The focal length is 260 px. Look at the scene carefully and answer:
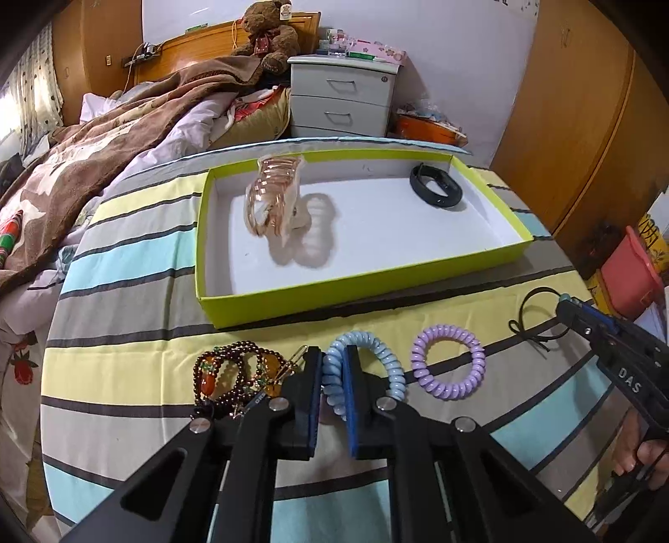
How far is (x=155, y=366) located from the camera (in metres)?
0.130

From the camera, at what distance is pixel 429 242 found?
0.679 feet

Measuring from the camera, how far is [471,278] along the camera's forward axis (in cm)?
19.0

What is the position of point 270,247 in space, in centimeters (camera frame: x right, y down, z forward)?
(-4.5, -3.0, 18.8)

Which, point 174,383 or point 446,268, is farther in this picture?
point 446,268

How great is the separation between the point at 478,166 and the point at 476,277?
25.8cm

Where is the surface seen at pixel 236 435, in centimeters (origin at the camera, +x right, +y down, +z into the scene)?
(-2.8, 4.4, 6.4)

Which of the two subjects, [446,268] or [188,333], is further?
[446,268]

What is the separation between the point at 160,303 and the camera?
0.155m

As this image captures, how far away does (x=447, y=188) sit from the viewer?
252 millimetres

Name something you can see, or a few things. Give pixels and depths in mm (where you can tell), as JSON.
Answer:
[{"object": "purple coil tie", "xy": [450, 364]}, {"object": "brown blanket", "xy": [105, 138]}, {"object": "grey nightstand", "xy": [343, 100], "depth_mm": 768}, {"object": "green box", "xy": [335, 301], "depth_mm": 158}, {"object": "light blue coil hair tie", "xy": [393, 368]}, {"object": "black wristband", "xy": [437, 188]}]

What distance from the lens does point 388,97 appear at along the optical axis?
715 mm

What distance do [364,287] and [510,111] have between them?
1.485 metres

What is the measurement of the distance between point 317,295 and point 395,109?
4.225 ft

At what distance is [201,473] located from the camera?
0.046 metres

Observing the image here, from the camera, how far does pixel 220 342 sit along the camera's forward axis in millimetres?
145

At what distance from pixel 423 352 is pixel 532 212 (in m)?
0.304
